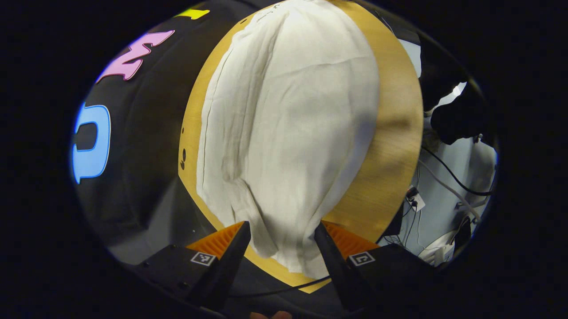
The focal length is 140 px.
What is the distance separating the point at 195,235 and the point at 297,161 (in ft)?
2.28

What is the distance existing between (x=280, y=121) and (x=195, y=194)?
0.41 meters

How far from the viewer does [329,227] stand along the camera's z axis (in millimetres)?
128

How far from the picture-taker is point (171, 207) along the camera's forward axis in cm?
48.7

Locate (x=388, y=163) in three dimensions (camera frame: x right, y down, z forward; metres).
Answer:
(0.098, 0.002, 0.107)

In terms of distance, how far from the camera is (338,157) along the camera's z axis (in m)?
0.13

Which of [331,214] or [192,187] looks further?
[192,187]

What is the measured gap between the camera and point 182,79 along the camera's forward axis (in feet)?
1.36

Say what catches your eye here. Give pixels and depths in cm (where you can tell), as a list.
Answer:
- round wooden table (390,146): 10.5 cm
- power strip (418,203)

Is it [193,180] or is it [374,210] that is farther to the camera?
[193,180]

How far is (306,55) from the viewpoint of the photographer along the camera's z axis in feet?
0.44

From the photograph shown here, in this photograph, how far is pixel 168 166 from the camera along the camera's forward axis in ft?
1.71

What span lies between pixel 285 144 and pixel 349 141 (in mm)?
72

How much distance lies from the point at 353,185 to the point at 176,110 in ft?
2.41

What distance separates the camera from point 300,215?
14.8 centimetres

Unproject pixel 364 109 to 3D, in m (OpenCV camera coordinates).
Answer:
(0.076, -0.057, 0.111)

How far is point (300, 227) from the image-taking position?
0.15 m

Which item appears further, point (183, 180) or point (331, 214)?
point (183, 180)
